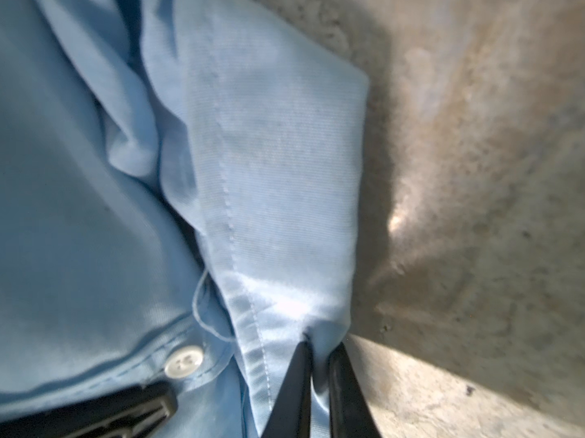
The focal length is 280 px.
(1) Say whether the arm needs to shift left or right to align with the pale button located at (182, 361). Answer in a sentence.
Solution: Horizontally, the pale button located at (182, 361) is offset from the gripper to the left.
